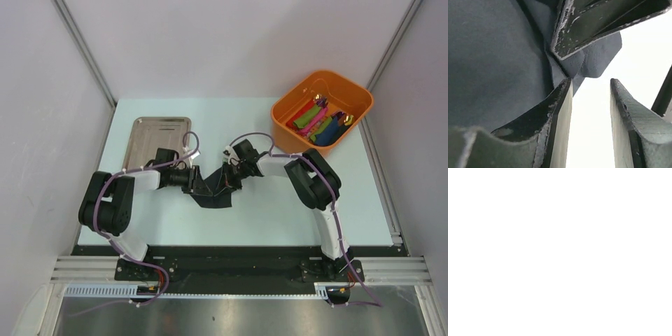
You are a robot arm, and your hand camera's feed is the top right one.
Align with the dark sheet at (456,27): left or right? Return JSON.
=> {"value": "left"}
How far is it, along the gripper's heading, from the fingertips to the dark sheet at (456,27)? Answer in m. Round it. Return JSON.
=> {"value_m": 0.01}
